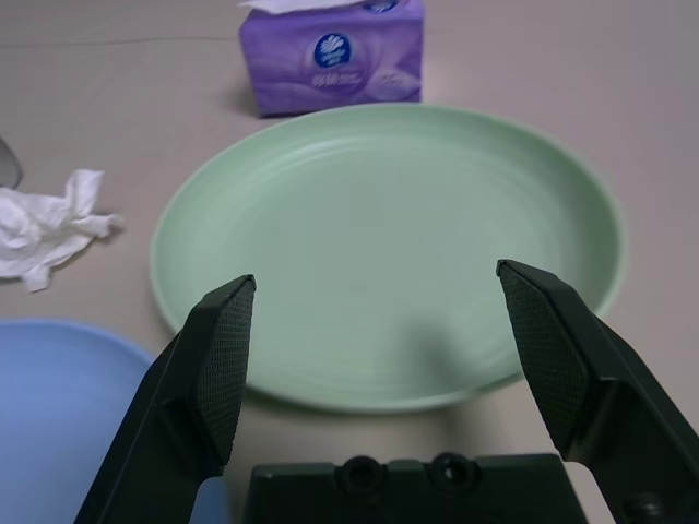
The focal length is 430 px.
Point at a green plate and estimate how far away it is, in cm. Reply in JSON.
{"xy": [382, 250], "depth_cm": 21.1}
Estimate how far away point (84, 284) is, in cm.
20.7
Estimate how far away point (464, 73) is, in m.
0.350
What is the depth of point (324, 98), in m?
0.307
